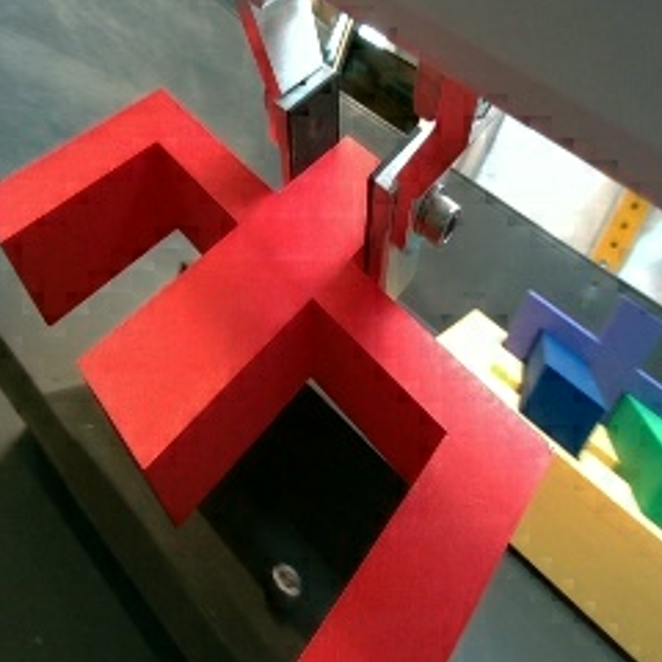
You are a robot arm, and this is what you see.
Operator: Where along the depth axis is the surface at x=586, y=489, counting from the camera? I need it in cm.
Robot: Around 23.3 cm.
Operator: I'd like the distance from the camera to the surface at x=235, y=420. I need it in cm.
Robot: Around 11.0 cm.
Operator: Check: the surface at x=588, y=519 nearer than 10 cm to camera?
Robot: No.
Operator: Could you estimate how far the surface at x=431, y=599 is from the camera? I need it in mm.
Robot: Around 82 mm.
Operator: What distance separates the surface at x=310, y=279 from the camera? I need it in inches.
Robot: Around 4.6 in.
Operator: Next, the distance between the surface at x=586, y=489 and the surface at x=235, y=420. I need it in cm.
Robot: Around 20.9 cm.
